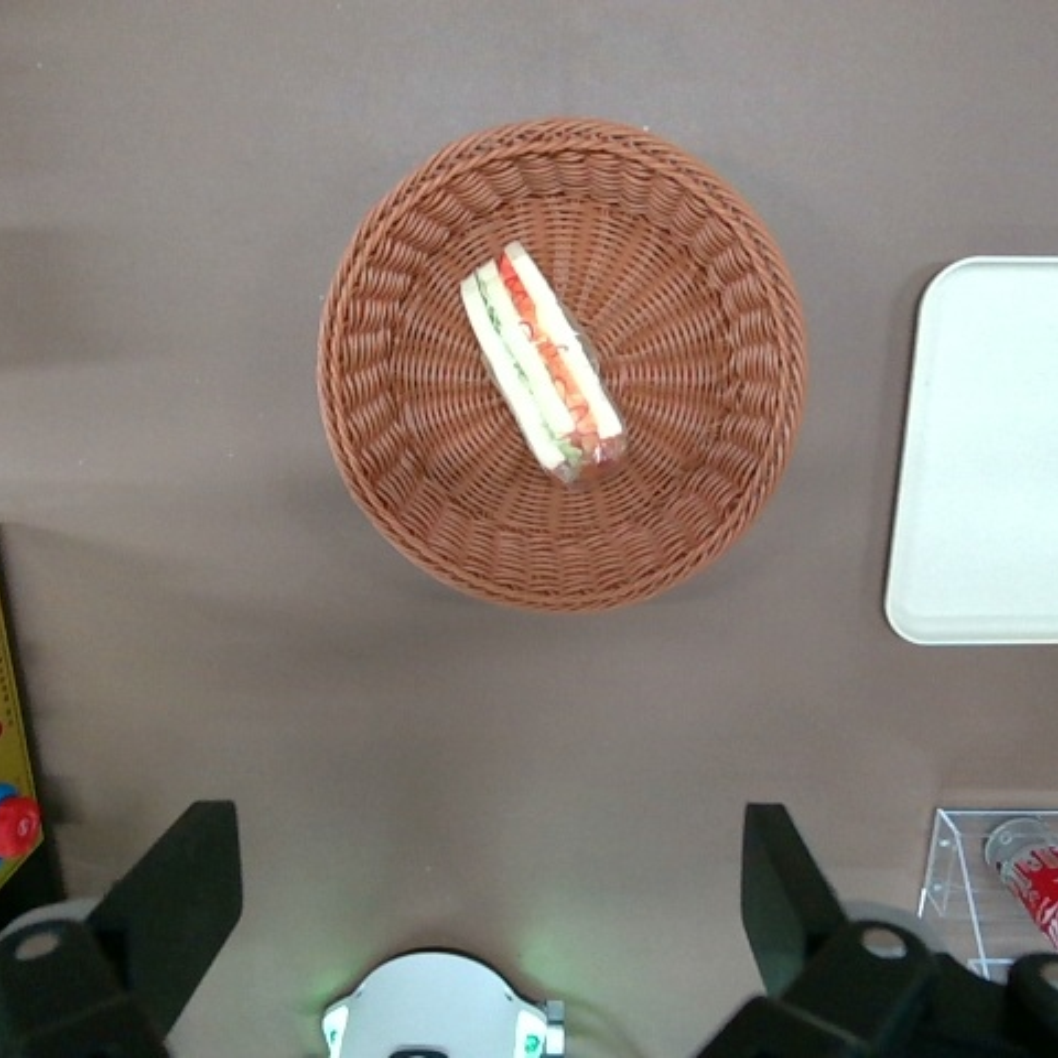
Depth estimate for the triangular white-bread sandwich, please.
46.6 centimeters
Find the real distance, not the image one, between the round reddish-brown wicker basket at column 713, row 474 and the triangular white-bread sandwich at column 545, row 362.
15.1 centimeters
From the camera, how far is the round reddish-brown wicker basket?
55.7 centimeters
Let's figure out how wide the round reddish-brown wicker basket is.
28.9 centimeters
